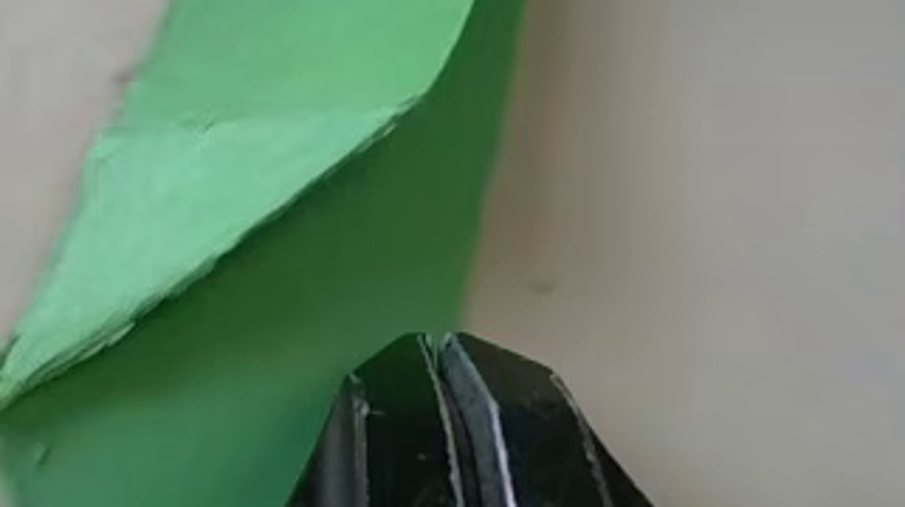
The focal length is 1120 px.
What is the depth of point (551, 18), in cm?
12.7
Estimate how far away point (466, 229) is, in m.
0.110
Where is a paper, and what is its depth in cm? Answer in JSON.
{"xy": [277, 215], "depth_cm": 10.2}
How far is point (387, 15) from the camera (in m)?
0.119
